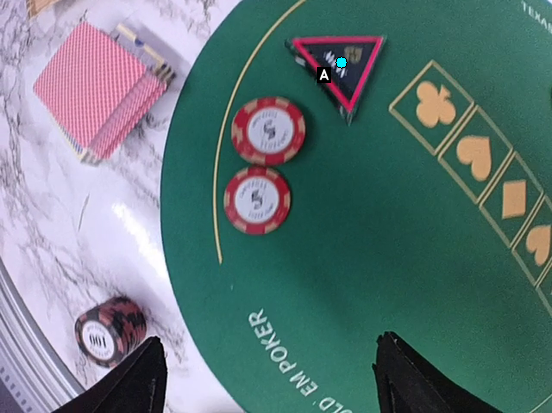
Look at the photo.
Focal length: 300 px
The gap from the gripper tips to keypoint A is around 16.4 cm.
